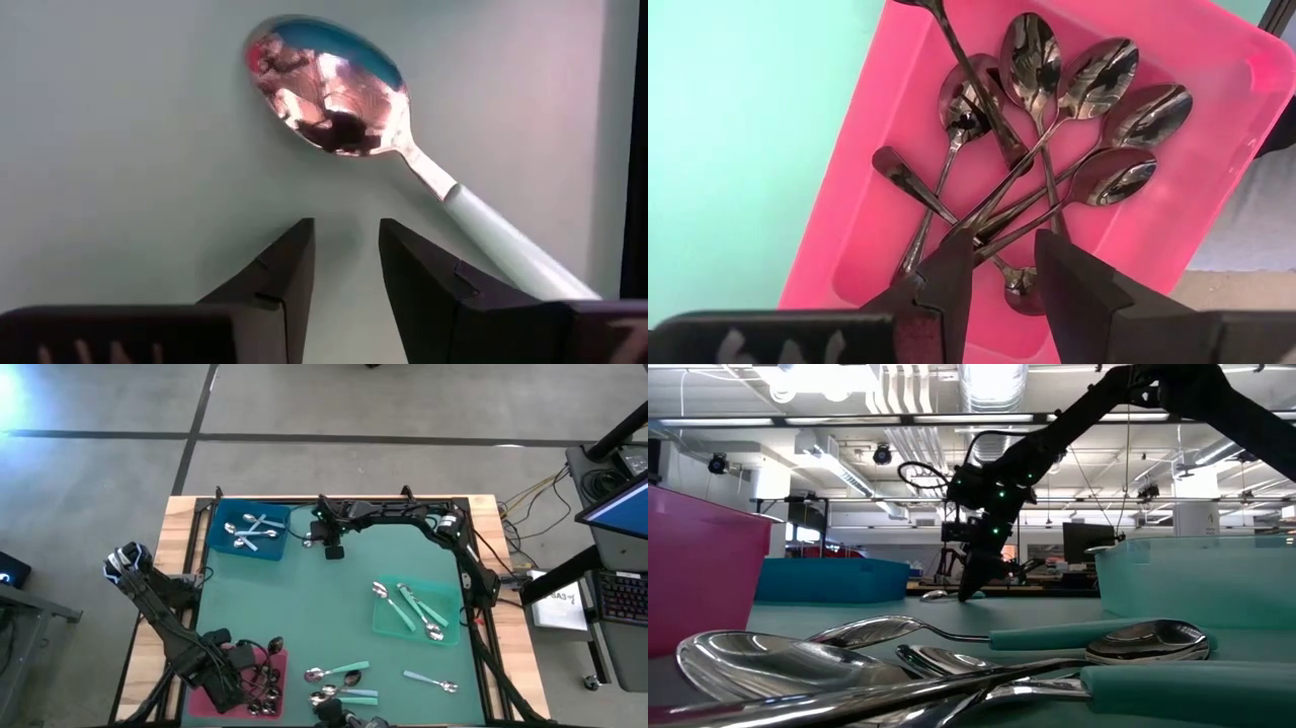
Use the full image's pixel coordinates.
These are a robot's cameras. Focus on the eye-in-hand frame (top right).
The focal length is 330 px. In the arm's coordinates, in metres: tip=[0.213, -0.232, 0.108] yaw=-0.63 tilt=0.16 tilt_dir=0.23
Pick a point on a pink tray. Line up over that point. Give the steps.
Pink tray: pixel (1215, 133)
Spot straight below the gripper: (973, 177)
Offset right in the picture ≈ 0.131 m
Offset up in the picture ≈ 0.030 m
Picture right, in the arm's axes = (cos(yaw), sin(yaw)) = (cos(-0.63), sin(-0.63)) = (0.808, -0.589)
Picture up, in the arm's axes = (-sin(yaw), cos(yaw)) = (0.589, 0.808)
Move = offset right * picture right + offset up * picture up = 0.131 * (0.808, -0.589) + 0.030 * (0.589, 0.808) = (0.124, -0.053) m
Target = tip + move = (0.213, -0.232) + (0.124, -0.053) = (0.337, -0.285) m
Length of the move = sqrt(0.124^2 + (-0.053)^2) = 0.135 m
Lined up before moving (within 0.02 m)? 0.135 >= 0.02, so no
